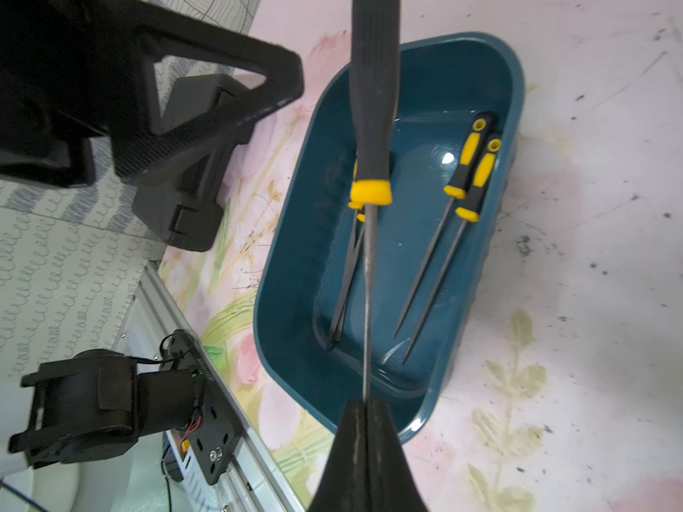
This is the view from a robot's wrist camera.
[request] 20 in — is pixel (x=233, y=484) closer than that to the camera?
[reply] yes
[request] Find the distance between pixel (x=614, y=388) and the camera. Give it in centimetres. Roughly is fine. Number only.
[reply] 15
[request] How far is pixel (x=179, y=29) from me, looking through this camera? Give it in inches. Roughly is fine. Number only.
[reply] 5
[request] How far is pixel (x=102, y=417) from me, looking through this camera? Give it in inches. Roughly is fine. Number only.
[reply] 11
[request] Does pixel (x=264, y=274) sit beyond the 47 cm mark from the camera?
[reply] no
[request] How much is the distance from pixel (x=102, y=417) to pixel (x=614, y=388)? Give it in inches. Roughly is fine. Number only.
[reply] 16
